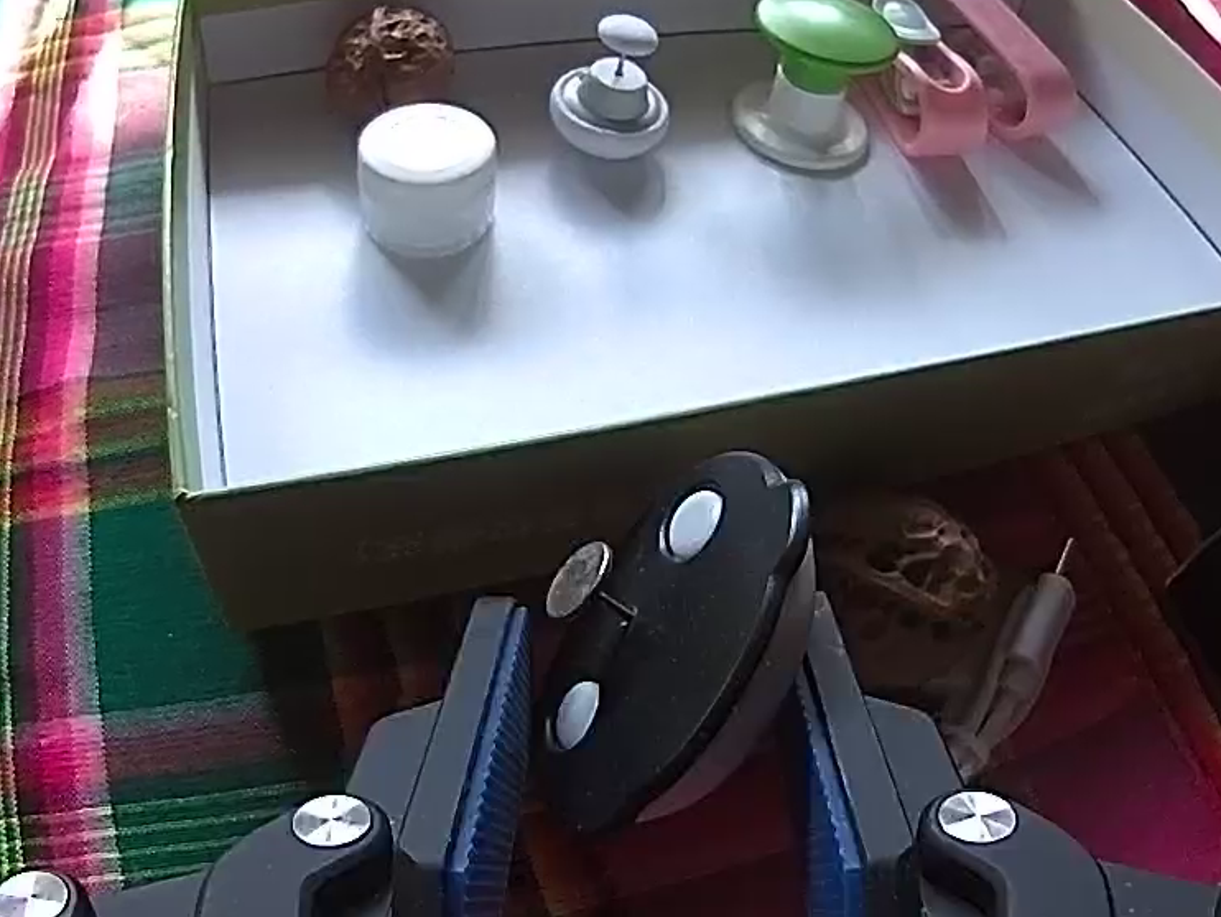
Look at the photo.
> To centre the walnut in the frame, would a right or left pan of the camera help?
left
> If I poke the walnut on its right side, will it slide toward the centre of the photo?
no
